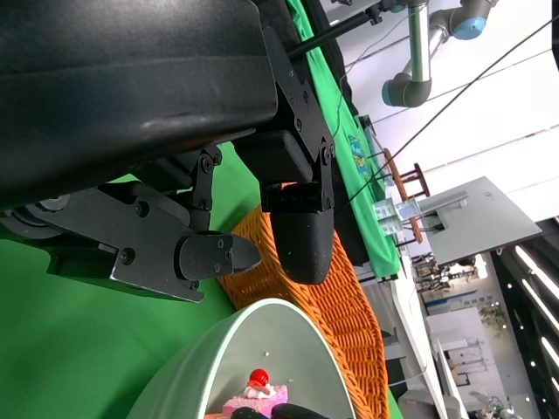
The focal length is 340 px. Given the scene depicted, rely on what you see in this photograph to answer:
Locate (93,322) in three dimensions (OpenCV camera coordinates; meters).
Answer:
(-0.117, 0.069, 0.206)

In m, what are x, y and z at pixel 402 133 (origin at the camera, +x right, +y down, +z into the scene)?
(0.669, -0.443, 1.954)

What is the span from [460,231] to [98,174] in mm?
1444

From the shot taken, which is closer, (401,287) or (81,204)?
(81,204)

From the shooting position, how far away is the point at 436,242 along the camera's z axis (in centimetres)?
133.9

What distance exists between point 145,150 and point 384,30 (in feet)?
6.272

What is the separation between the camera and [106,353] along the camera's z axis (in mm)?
207

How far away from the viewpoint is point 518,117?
177.6 cm

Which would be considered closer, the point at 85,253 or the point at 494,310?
the point at 85,253

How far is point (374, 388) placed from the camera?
423mm

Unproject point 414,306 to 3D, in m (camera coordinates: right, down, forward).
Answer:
(0.507, 0.381, 1.338)

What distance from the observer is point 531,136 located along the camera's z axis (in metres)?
1.785

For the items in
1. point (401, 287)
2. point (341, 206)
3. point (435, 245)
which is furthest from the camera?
point (435, 245)

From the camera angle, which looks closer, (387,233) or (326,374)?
(326,374)

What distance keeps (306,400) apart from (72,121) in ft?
0.919

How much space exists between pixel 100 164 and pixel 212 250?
0.072 m

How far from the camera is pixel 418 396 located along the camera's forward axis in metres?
1.460

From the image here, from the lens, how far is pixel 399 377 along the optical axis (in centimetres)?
125.5

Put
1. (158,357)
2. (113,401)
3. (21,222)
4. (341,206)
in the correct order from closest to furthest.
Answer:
1. (21,222)
2. (113,401)
3. (158,357)
4. (341,206)

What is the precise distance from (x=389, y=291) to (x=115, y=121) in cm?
108.7

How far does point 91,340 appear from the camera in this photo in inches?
7.90

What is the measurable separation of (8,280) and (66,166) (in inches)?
6.26

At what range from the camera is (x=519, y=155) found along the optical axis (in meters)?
1.842
